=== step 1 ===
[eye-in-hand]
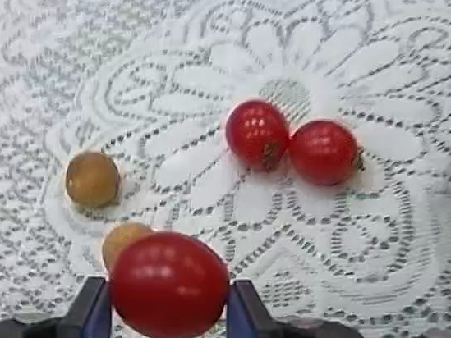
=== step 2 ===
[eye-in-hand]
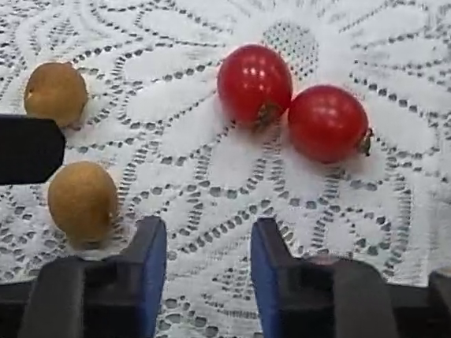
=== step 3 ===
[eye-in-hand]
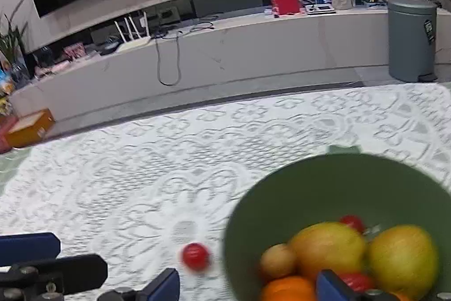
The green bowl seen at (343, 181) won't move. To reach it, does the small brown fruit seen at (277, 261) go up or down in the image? up
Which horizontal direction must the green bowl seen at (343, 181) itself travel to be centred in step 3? left
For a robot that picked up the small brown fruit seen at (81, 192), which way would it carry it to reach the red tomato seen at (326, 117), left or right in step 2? right
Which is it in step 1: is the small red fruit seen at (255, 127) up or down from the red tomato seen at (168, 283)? up
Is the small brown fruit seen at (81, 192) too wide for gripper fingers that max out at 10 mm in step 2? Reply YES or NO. YES
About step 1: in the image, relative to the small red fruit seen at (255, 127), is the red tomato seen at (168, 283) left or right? left
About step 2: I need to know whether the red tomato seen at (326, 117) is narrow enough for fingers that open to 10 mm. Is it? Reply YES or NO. NO
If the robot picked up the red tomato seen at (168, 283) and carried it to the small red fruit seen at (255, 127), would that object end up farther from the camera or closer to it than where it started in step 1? farther
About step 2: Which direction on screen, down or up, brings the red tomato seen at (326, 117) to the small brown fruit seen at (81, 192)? down
